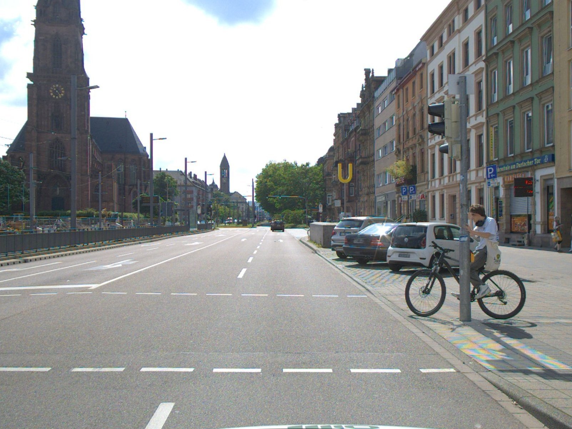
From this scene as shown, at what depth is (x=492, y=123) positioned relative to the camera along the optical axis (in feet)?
119

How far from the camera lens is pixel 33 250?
84.0 feet

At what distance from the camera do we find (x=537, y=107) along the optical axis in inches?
1190

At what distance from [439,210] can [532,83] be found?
18.7 meters

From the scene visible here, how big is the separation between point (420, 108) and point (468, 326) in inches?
1884

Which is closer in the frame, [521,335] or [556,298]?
[521,335]

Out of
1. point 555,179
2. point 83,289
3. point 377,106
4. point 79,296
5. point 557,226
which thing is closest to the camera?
point 79,296

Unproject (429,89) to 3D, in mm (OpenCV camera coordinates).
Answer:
(12750, -10529, 50806)

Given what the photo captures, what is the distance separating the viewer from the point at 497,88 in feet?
116

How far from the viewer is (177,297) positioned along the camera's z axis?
36.6 ft

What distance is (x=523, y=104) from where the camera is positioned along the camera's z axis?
104 ft

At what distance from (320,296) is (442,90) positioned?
39.2 meters

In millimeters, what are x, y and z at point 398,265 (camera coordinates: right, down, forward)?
(3484, 1515, 17850)

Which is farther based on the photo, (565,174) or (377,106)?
(377,106)

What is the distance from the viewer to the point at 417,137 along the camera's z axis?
179ft

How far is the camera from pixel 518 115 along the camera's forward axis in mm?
32522

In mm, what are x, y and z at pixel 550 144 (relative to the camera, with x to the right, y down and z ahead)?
(13561, -3431, 29228)

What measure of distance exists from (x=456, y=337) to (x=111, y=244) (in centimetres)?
3274

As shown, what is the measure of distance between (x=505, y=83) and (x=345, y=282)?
25.1 meters

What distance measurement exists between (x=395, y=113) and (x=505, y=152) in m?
30.3

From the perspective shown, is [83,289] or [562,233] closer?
[83,289]

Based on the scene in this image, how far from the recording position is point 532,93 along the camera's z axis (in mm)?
30721

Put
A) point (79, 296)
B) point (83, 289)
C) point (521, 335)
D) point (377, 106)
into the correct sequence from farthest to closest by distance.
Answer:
point (377, 106), point (83, 289), point (79, 296), point (521, 335)
